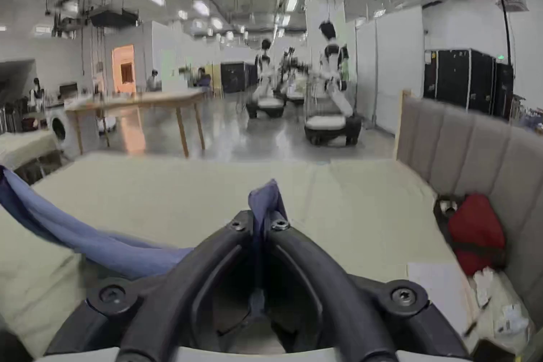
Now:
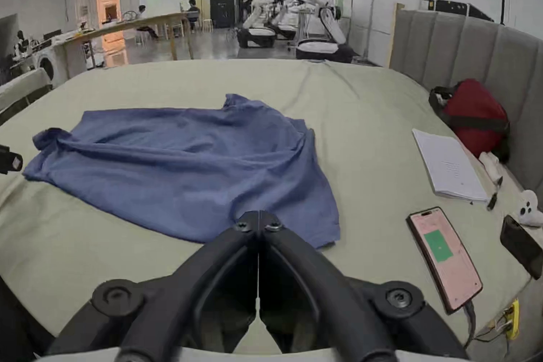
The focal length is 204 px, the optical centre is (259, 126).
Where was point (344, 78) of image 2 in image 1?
[348, 192]
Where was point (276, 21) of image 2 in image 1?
[284, 89]
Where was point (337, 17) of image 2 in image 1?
[343, 88]
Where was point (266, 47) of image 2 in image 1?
[275, 117]
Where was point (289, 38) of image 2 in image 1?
[298, 106]
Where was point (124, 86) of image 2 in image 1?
[130, 193]
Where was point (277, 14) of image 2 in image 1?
[285, 82]
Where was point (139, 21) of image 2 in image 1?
[148, 101]
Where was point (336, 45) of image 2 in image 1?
[343, 118]
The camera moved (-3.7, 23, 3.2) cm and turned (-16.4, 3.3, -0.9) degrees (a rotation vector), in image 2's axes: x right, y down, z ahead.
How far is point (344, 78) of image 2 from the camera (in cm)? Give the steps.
Match in image 1: (348, 192)
Lens distortion: too large to triangulate
Estimated depth ≈ 74.6 cm
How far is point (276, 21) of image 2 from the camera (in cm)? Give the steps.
Match in image 1: (284, 89)
Lens distortion: too large to triangulate
Estimated depth ≈ 440.4 cm
